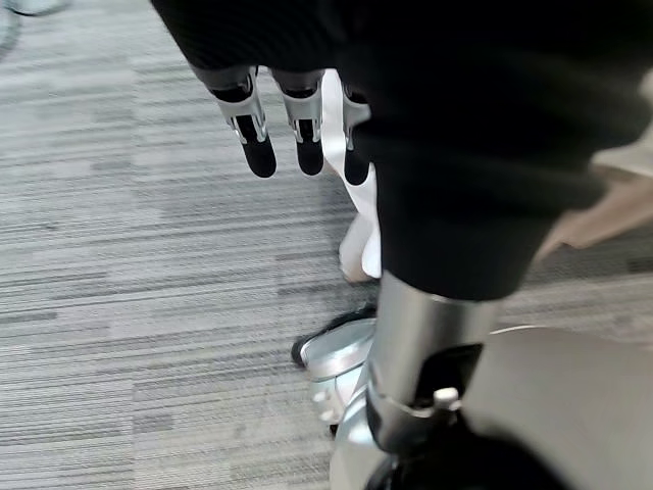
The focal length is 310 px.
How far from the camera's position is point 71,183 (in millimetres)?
661

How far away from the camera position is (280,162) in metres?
0.70

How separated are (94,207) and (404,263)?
78.0cm

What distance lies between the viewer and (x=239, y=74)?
0.10 m

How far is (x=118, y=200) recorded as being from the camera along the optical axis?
2.150 ft

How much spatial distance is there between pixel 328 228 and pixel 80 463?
2.067ft

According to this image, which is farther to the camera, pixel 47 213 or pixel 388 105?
pixel 47 213

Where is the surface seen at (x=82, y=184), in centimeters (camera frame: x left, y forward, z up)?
(54.2, 66.2, 15.0)

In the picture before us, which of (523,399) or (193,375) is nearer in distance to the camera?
(523,399)

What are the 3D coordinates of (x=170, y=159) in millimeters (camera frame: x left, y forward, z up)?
(364, 685, 210)

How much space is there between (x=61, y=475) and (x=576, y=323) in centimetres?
106.5

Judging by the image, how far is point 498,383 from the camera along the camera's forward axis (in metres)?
0.19

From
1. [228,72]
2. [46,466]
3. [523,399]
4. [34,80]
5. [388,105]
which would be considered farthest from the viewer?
[34,80]

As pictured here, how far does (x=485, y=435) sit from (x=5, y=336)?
836 mm

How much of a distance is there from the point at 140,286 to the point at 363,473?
607 mm

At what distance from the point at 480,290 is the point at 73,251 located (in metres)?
0.79

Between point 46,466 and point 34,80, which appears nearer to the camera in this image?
point 46,466

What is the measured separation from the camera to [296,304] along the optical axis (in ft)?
2.03

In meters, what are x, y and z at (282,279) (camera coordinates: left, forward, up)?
(0.108, 0.628, -0.050)

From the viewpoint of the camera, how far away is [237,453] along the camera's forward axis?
56.3 centimetres

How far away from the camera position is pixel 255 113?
5.40 inches

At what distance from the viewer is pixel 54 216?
0.64 metres

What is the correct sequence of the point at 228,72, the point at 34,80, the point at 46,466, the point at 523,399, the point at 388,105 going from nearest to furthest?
1. the point at 388,105
2. the point at 228,72
3. the point at 523,399
4. the point at 46,466
5. the point at 34,80
